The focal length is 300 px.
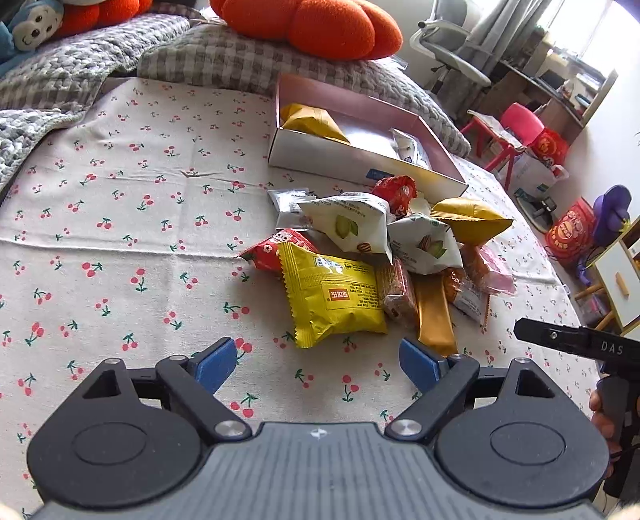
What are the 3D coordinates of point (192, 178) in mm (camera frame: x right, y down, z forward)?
(-119, -89, 256)

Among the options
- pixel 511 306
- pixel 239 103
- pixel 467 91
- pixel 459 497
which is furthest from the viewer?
pixel 467 91

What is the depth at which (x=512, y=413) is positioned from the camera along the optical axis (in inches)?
2.23

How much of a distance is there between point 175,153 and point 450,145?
0.514 m

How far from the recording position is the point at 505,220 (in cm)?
22.1

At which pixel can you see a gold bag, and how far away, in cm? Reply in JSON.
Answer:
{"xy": [472, 220], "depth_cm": 23.0}

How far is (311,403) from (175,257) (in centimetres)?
14.1

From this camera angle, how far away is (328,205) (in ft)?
0.733

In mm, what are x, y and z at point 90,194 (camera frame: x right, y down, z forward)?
(-206, -71, 205)

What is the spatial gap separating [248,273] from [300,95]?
0.333 meters

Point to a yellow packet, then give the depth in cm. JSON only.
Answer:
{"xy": [333, 295], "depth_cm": 18.1}

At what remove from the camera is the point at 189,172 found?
10.18 inches

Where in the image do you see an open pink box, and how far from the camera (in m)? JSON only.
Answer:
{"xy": [360, 156], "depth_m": 0.297}

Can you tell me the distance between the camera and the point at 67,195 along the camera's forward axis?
19.4 centimetres

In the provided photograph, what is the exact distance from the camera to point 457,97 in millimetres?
1765

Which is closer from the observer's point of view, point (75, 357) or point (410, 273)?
point (75, 357)

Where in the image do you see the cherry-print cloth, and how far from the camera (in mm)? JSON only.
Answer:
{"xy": [120, 223], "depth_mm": 202}

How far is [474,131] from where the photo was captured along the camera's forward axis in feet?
5.341

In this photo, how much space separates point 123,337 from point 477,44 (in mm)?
2532

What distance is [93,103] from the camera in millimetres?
252

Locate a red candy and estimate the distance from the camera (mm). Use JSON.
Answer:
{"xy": [395, 192], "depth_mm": 259}

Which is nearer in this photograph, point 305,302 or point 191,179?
point 305,302
